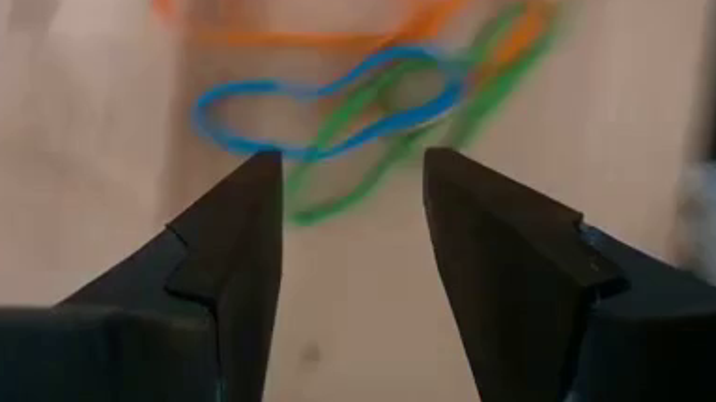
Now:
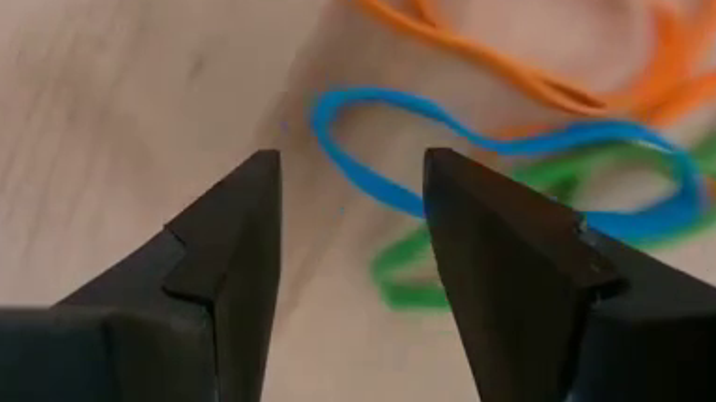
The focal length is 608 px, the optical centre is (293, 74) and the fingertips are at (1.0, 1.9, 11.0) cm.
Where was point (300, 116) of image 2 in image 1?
[187, 121]
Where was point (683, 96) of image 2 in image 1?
[440, 12]
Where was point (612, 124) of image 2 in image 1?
[392, 49]
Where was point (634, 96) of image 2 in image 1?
[403, 25]
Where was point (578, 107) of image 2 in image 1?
[368, 47]
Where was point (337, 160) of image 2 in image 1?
[221, 140]
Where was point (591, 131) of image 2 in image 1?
[383, 59]
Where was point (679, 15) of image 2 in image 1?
out of view
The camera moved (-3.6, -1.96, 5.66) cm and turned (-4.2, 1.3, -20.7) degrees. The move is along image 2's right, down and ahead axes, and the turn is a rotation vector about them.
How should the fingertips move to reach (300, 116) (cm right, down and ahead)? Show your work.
Match in image 1: (187, 121)
Lens distortion: small
Without the rotation = (187, 121) rotated by (4.2, -1.3, 20.7) degrees = (171, 34)
Disparity in x = 171 - 300 = -129 px
Pixels from centre = 171 - 293 = -122 px
Depth = (focal length * move right - pixels from centre * move ahead) / disparity = (608 * (-3.6) - (-122) * 5.66) / (-129) = (-2188.8 - (-690.52)) / (-129) = -1498.28 / (-129) = 11.6 cm
Right of the camera = (x - centre x) * depth / focal length = (300 - 293) * 11.6 / 608 = 0.1 cm
Down from the camera = (y - centre y) * depth / focal length = (116 - 74) * 11.6 / 608 = 0.8 cm
From the fingertips = (right, down, depth) - fingertips = (0.1, 0.8, 11.6) - (1.0, 1.9, 11.0) = (-0.9, -1.1, 0.6) cm
Between the fingers? maybe
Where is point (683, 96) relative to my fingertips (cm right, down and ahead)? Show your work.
Match in image 1: (440, 12)
Lens distortion: small
Without the rotation = (440, 12) rotated by (4.2, -1.3, 20.7) degrees = (447, 22)
Disparity in x = 447 - 683 = -236 px
Pixels from centre = 447 - 293 = 154 px
Depth = (focal length * move right - pixels from centre * move ahead) / disparity = (608 * (-3.6) - 154 * 5.66) / (-236) = (-2188.8 - 871.64) / (-236) = -3060.44 / (-236) = 13.0 cm
Right of the camera = (x - centre x) * depth / focal length = (683 - 293) * 13.0 / 608 = 8.3 cm
Down from the camera = (y - centre y) * depth / focal length = (96 - 74) * 13.0 / 608 = 0.5 cm
From the fingertips = (right, down, depth) - fingertips = (8.3, 0.5, 13.0) - (1.0, 1.9, 11.0) = (7.3, -1.4, 2.0) cm
Between the fingers? no
